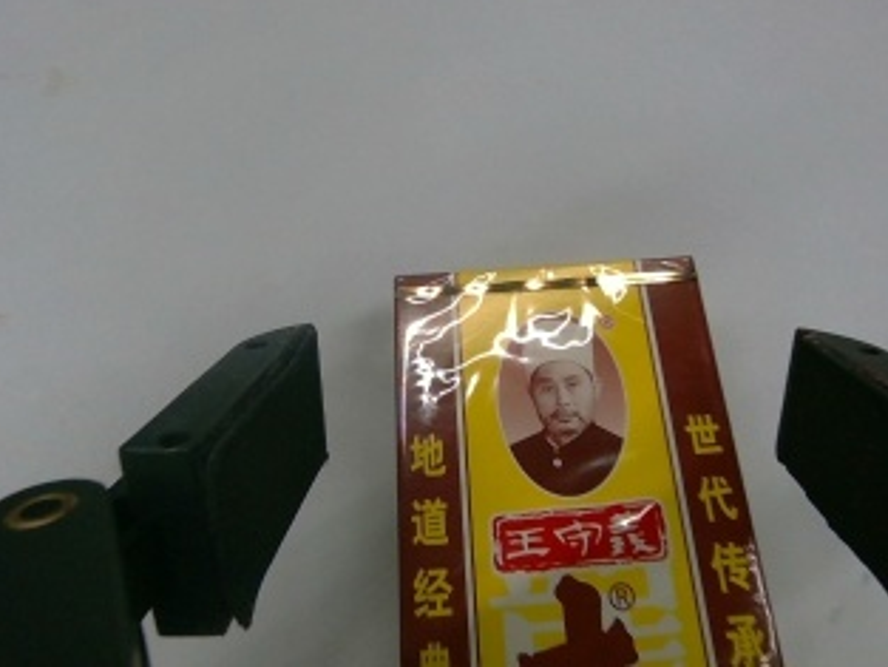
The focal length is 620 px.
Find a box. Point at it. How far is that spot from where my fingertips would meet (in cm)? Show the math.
Where the fingertips would meet: pixel (546, 367), depth: about 11.4 cm
Box: pixel (580, 560), depth: about 9.7 cm
Ahead = object depth - fingertip depth = 9.7 - 11.4 = -1.7 cm
Right of the fingertips: about 0.4 cm
Down from the fingertips: about 2.9 cm
Total distance = sqrt(ahead^2 + right^2 + down^2) = sqrt((-1.7)^2 + 0.4^2 + 2.9^2) = 3.4 cm
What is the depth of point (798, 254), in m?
0.146
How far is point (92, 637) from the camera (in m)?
0.046
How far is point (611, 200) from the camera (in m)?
0.151
